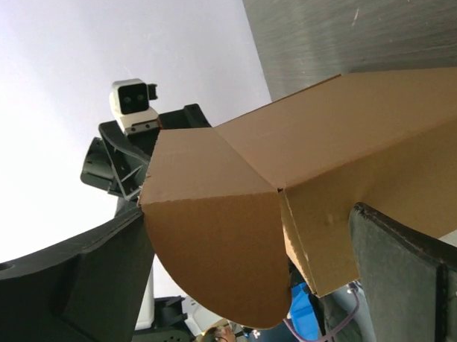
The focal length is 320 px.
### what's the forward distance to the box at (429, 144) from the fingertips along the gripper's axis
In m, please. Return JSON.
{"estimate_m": 0.023}

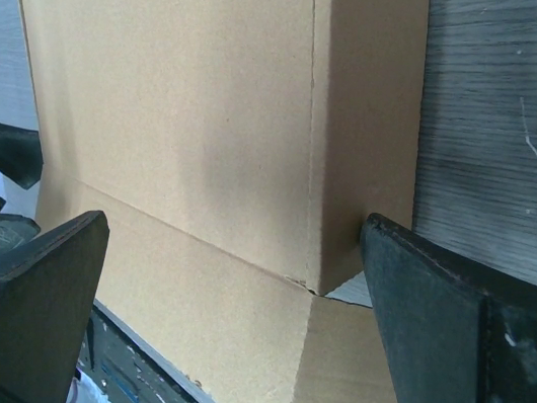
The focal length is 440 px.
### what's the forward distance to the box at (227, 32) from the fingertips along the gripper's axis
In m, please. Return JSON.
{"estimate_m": 0.047}

